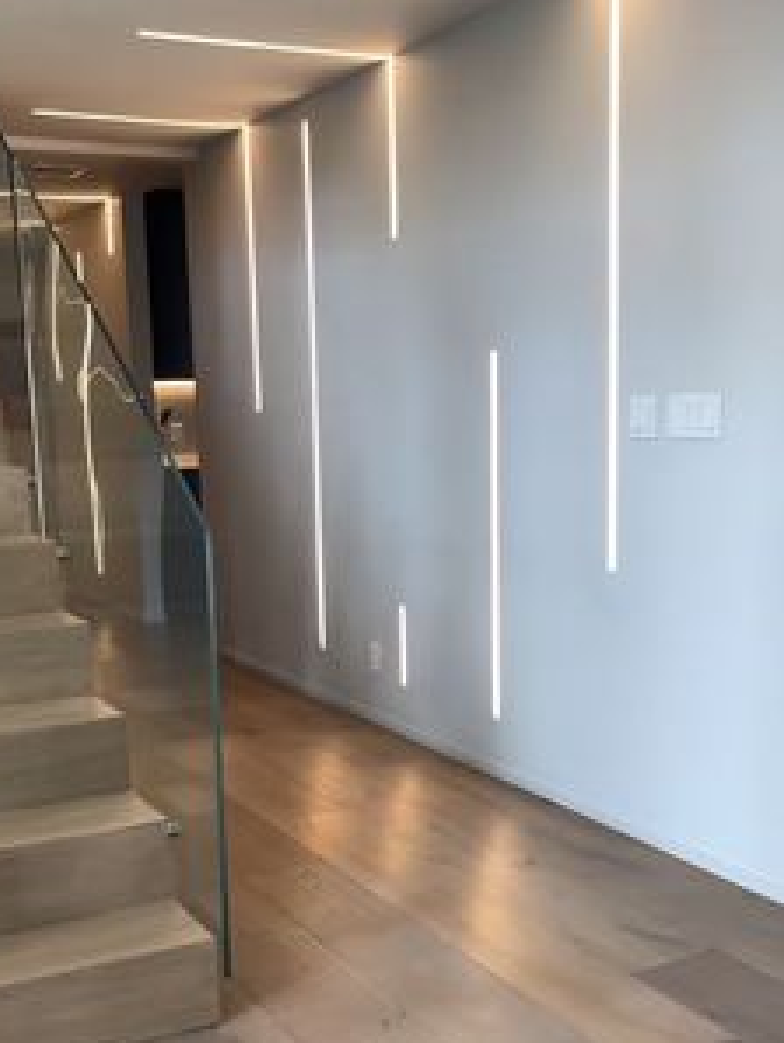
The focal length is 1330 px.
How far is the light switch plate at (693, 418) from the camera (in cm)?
370.5
